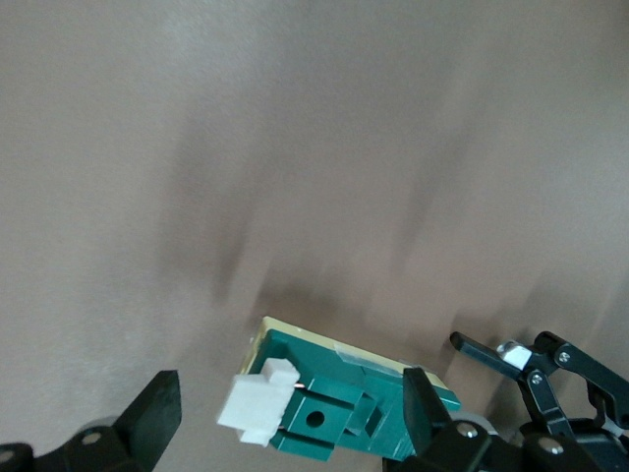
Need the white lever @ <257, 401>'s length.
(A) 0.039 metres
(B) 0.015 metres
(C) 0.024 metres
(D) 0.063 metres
A
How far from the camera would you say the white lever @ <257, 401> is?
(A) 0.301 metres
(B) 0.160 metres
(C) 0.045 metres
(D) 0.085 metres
B
